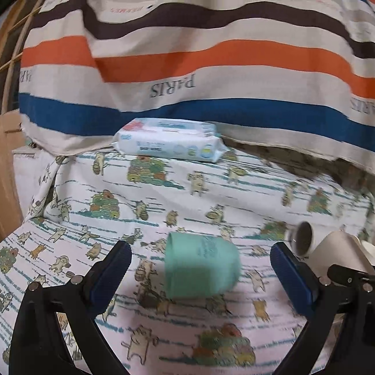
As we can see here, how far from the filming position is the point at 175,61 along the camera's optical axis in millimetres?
325

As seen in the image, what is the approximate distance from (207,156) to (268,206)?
0.165 m

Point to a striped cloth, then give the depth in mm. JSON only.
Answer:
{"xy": [200, 72], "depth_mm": 323}

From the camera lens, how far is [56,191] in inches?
12.16

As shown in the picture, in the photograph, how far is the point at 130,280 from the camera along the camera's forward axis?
229 millimetres

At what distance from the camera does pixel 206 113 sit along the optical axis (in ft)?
1.207

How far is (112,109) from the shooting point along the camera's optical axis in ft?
1.115

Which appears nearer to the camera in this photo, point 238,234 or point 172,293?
point 172,293

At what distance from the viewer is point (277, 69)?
0.274 meters

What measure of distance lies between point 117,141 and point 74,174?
0.131 metres

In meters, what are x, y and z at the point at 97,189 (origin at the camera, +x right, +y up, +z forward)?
(-0.194, -0.003, 0.347)

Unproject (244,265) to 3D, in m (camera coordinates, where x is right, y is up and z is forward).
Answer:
(0.101, -0.141, 0.289)

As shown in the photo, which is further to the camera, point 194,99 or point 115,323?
point 194,99

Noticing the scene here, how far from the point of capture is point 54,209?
12.50 inches

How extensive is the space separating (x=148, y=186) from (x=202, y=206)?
112mm

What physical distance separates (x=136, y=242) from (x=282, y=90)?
1.393ft

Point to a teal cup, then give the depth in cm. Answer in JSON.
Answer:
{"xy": [200, 267], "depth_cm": 18.3}

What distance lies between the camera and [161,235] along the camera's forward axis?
13.56 inches

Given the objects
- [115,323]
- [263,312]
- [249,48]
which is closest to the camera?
[115,323]

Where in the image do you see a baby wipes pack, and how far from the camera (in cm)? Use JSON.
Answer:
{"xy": [169, 143], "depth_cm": 30.8}
